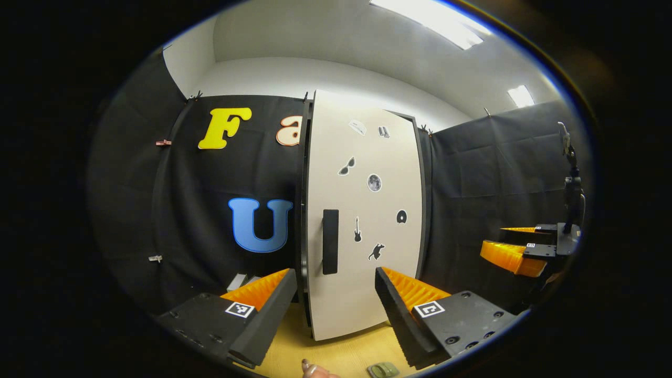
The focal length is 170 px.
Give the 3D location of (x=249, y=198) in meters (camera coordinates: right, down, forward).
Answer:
(-0.418, 0.040, 0.750)

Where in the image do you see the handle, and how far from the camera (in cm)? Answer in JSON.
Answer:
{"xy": [330, 241], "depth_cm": 31.9}

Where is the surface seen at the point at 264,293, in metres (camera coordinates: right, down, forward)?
(-0.051, 0.084, 0.094)

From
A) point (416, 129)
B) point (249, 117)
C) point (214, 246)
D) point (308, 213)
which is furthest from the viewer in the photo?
point (249, 117)

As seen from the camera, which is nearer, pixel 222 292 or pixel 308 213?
pixel 308 213

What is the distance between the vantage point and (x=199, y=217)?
645mm

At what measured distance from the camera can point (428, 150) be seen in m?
1.264

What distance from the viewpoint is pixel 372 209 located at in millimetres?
394

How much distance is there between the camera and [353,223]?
0.368 metres

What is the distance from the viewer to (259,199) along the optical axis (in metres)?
0.765

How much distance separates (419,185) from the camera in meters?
0.479

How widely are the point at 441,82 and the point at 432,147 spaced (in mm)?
1288

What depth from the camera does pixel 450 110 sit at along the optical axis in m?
1.741

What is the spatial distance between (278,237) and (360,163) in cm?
60.1

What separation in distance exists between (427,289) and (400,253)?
1.215ft

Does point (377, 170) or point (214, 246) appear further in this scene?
point (214, 246)

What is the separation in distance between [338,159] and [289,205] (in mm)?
522

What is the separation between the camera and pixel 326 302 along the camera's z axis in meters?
0.316
